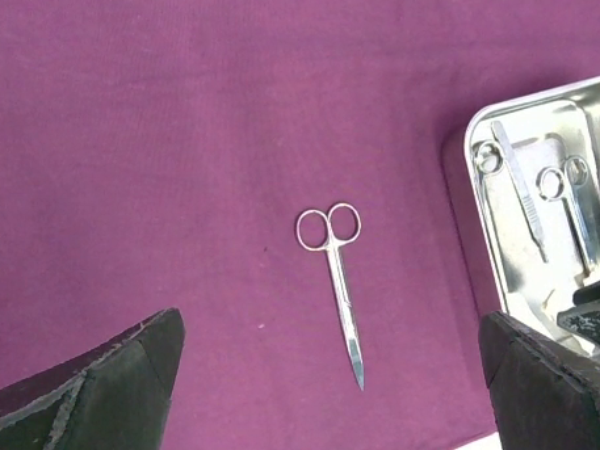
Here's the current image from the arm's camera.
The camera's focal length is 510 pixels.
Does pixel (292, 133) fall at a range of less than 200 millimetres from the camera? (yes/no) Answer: No
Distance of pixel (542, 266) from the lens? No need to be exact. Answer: Approximately 16 inches.
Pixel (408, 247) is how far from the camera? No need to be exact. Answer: Estimated at 15 inches.
